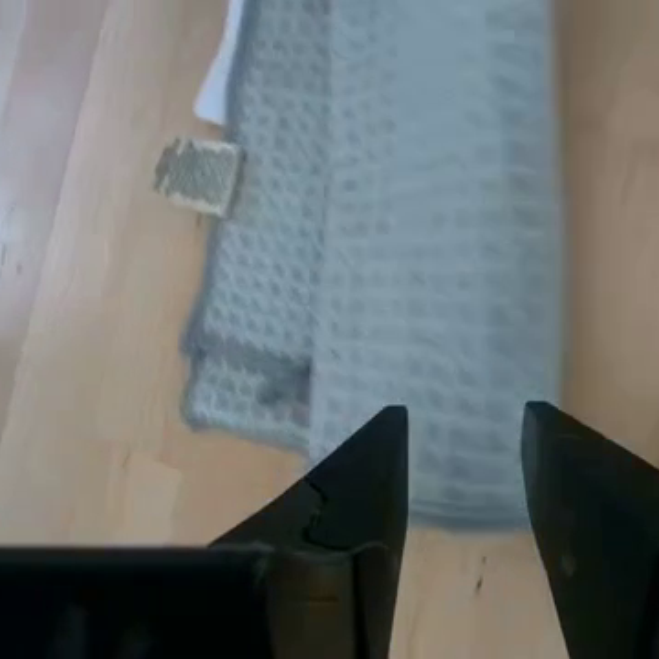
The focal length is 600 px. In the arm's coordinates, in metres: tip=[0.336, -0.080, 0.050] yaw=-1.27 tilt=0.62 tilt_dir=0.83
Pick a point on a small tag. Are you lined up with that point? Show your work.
Small tag: at (194, 174)
Spot straight below the gripper: (512, 439)
Error right in the image ≈ -0.113 m
Error up in the image ≈ 0.096 m
Image right, in the arm's axes = (cos(yaw), sin(yaw)) = (cos(-1.27), sin(-1.27)) = (0.296, -0.955)
Image up, in the arm's axes = (-sin(yaw), cos(yaw)) = (0.955, 0.296)
Move = error right × image right + error up × image up = -0.113 × (0.296, -0.955) + 0.096 × (0.955, 0.296) = (0.058, 0.136) m
Goal = tip + move = (0.336, -0.080) + (0.058, 0.136) = (0.394, 0.056) m
Distance to move = √(0.058² + 0.136²) = 0.148 m
Lined up (within 0.02 m)? 0.148 ≥ 0.02, so no
